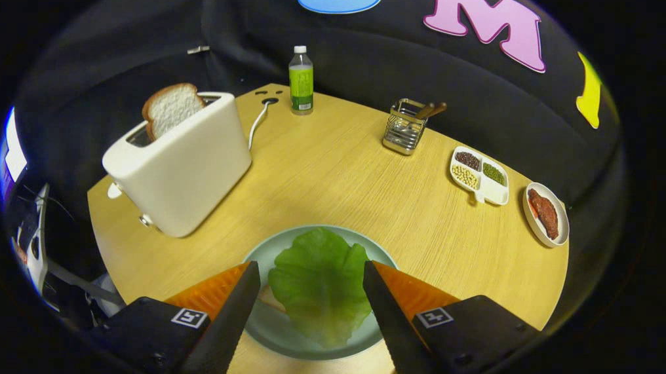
The z-distance from the camera to the plate near 274,332 is 17.8 centimeters.
Relative to the camera, the spot at 391,145 sits at a depth of 43.9 centimeters.
The vector from the bread near 270,297 to the toaster near 183,165 has a length of 20.9 centimeters.
The depth of the spot at 390,122 is 42.0 centimeters.
The scene depth at the bread near 270,297 is 21.0 centimeters.
Along the camera's viewing axis, the toaster near 183,165 is 21.5 centimeters out.
